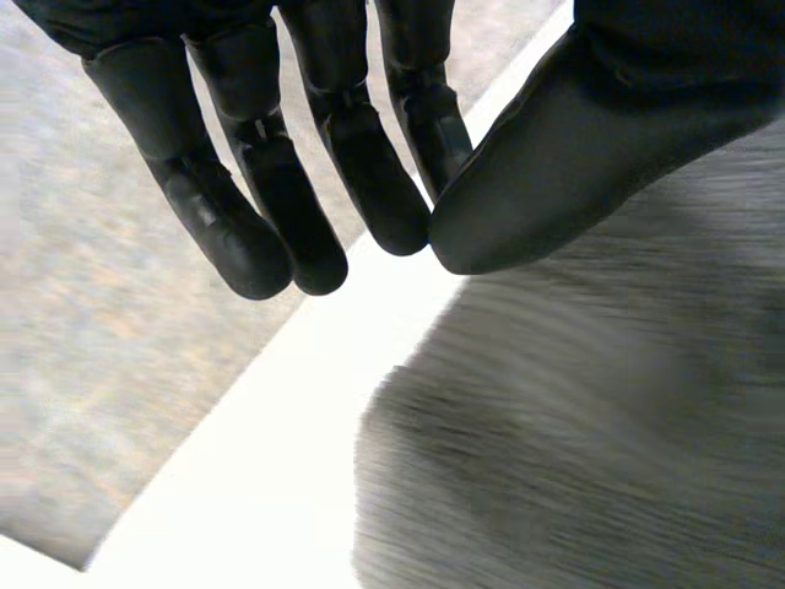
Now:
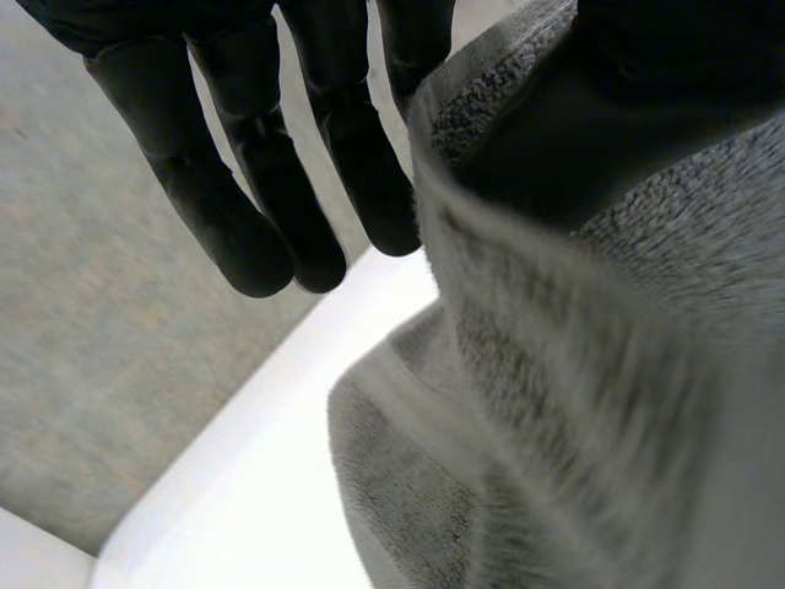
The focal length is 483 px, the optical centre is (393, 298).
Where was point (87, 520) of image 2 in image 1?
[74, 535]
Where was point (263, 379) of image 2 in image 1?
[245, 389]
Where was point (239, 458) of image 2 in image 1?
[211, 479]
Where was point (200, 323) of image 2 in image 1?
[178, 330]
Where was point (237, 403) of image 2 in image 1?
[220, 413]
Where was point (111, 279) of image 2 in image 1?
[79, 288]
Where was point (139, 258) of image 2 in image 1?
[107, 265]
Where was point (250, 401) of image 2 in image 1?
[231, 414]
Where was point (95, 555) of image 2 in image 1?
[83, 570]
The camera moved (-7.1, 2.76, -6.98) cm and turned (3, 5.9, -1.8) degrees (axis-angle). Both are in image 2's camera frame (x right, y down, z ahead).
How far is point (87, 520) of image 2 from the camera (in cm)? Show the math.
In image 1: (74, 535)
Lens distortion: small
With the camera's turn undone = (74, 535) rotated by (-3, -5.9, 1.8) degrees = (-23, 576)
Parallax in x = -23 - 87 = -110 px
Pixels from centre = -23 - 393 = -416 px
Depth = (focal length × move right - pixels from centre × move ahead) / parallax = (483 × (-7.1) - (-416) × (-6.98)) / (-110) = (-3429.3 - 2903.68) / (-110) = -6332.98 / (-110) = 57.6 cm
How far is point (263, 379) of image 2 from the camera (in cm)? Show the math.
In image 1: (245, 389)
Lens distortion: small
With the camera's turn undone = (245, 389) rotated by (-3, -5.9, 1.8) degrees = (183, 414)
Parallax in x = 183 - 263 = -80 px
Pixels from centre = 183 - 393 = -210 px
Depth = (focal length × move right - pixels from centre × move ahead) / parallax = (483 × (-7.1) - (-210) × (-6.98)) / (-80) = (-3429.3 - 1465.8) / (-80) = -4895.1 / (-80) = 61.2 cm
